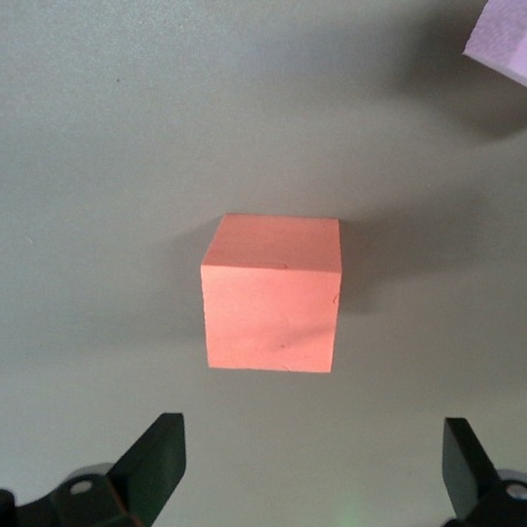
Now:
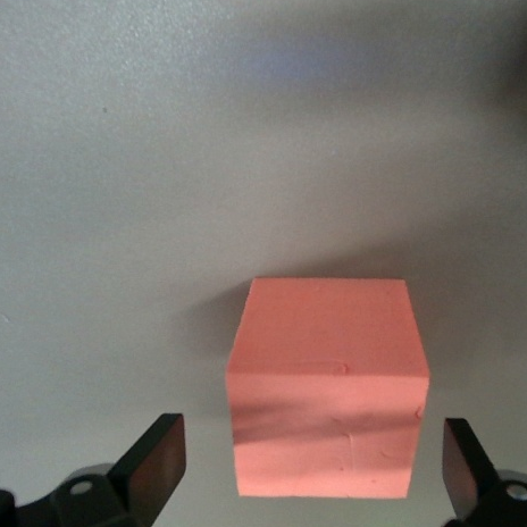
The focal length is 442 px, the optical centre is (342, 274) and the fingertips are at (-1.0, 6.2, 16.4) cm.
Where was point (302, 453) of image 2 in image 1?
[255, 331]
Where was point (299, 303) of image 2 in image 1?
[257, 230]
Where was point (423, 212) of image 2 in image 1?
[349, 168]
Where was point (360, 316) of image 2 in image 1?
[301, 239]
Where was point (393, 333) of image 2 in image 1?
[322, 249]
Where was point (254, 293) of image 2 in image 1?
[224, 222]
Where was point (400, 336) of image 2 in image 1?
[327, 251]
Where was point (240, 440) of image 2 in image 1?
[210, 318]
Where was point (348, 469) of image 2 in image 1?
[287, 346]
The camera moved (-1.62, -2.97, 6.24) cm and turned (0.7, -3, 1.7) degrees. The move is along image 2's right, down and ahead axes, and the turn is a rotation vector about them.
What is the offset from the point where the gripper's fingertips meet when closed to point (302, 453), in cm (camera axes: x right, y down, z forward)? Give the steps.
Match in image 1: (255, 331)
Lens distortion: small
Corrected for the turn = (255, 331) rotated by (-0.7, 3, -1.7) degrees = (280, 338)
Disparity in y = 338 − 453 = -115 px
Pixels from centre = 338 − 274 = 64 px
Depth = (focal length × move down − pixels from centre × move ahead) ÷ disparity = (442 × (-2.97) − 64 × 6.24) ÷ (-115) = (-1312.74 − 399.36) ÷ (-115) = -1712.1 ÷ (-115) = 14.9 cm
Right of the camera = (x − centre x) × depth ÷ focal length = (302 − 342) × 14.9 ÷ 442 = -1.3 cm
Down from the camera = (y − centre y) × depth ÷ focal length = (453 − 274) × 14.9 ÷ 442 = 6.0 cm
Offset = (right, down, depth) − fingertips = (-1.3, 6.0, 14.9) − (-1.0, 6.2, 16.4) = (-0.3, -0.2, -1.5) cm
Between the fingers? yes
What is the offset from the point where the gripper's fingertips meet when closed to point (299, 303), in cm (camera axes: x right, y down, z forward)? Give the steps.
Match in image 1: (257, 230)
Lens distortion: small
Corrected for the turn = (257, 230) rotated by (-0.7, 3, -1.7) degrees = (280, 238)
Disparity in y = 238 − 303 = -65 px
Pixels from centre = 238 − 274 = -36 px
Depth = (focal length × move down − pixels from centre × move ahead) ÷ disparity = (442 × (-2.97) − (-36) × 6.24) ÷ (-65) = (-1312.74 − (-224.64)) ÷ (-65) = -1088.1 ÷ (-65) = 16.7 cm
Right of the camera = (x − centre x) × depth ÷ focal length = (299 − 342) × 16.7 ÷ 442 = -1.6 cm
Down from the camera = (y − centre y) × depth ÷ focal length = (303 − 274) × 16.7 ÷ 442 = 1.1 cm
Offset = (right, down, depth) − fingertips = (-1.6, 1.1, 16.7) − (-1.0, 6.2, 16.4) = (-0.6, -5.1, 0.3) cm
Between the fingers? no
